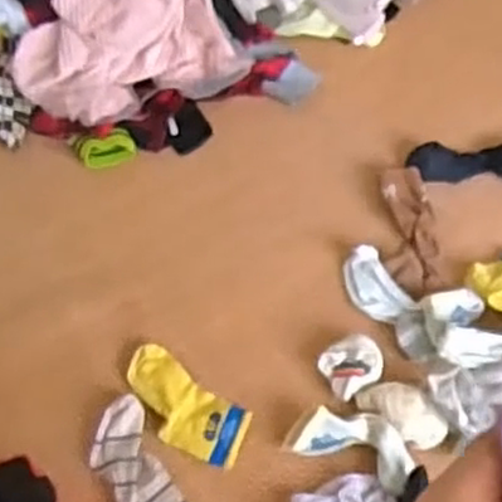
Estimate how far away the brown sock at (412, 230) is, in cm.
99.4
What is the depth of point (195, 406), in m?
0.90
